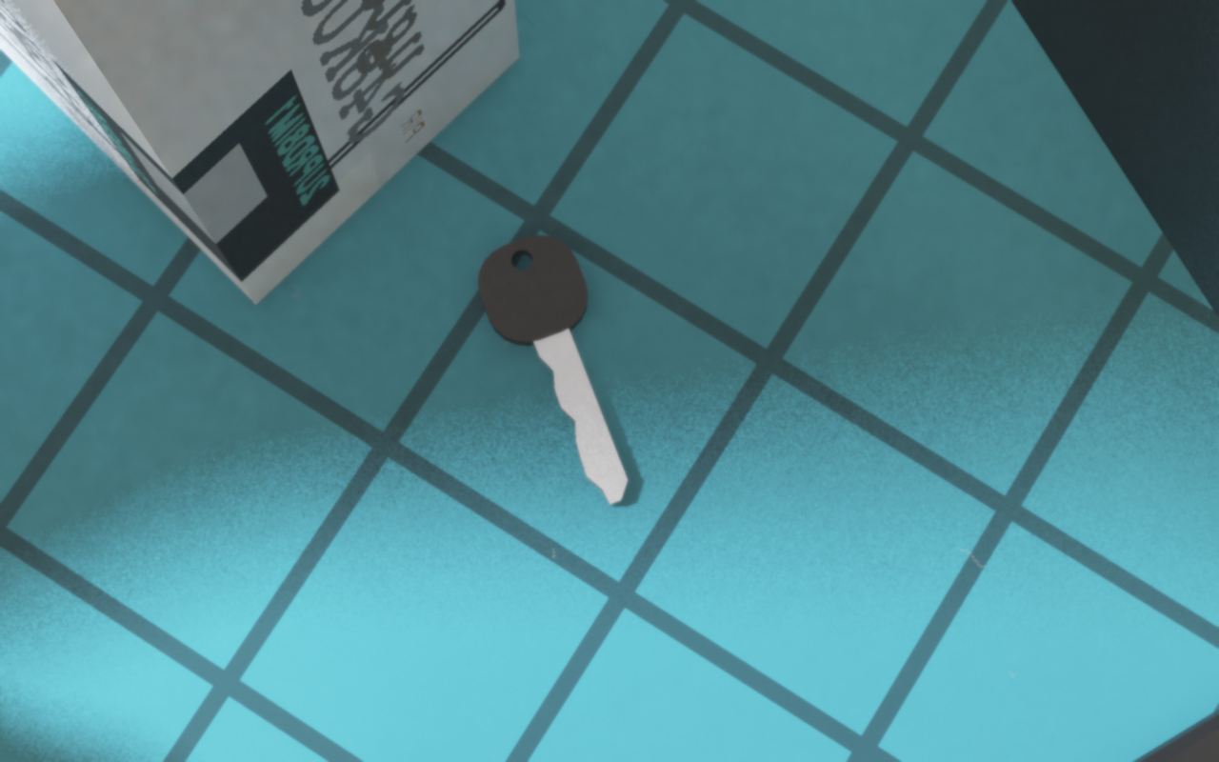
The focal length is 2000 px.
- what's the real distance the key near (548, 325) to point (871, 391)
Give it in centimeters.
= 6.2
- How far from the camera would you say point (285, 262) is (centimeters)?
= 37.2
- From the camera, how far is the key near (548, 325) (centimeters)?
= 37.4
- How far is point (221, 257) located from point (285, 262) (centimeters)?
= 2.1
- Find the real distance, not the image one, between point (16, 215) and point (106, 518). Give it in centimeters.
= 6.1
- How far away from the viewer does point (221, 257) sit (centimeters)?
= 35.2
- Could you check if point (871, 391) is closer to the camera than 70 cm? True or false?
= True.
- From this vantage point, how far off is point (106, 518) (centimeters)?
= 37.0
